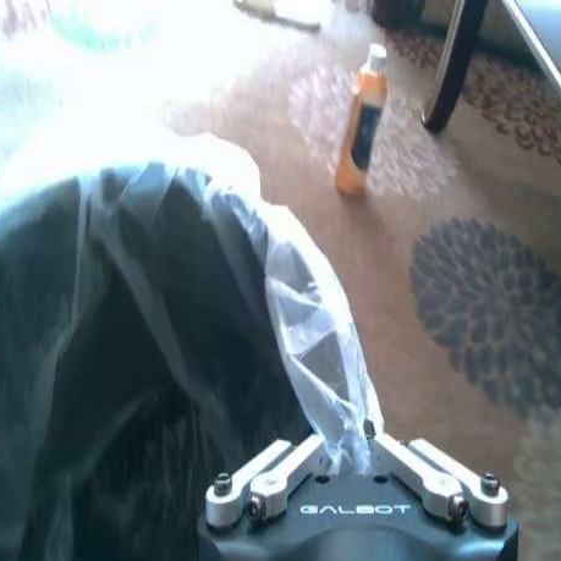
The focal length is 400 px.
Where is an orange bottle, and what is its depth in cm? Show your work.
Location: (357, 120)
Edge pixels: (348, 117), (378, 124)
Apparent size = √((378 − 348)² + (124 − 117)²) = 31 px
Real size ≈ 5.5 cm
Depth = focal length × real size ÷ apparent size = 400 × 5.5 ÷ 31 = 71.0 cm
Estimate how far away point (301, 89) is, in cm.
100.6
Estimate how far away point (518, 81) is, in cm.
135.3
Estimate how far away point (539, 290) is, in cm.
78.1
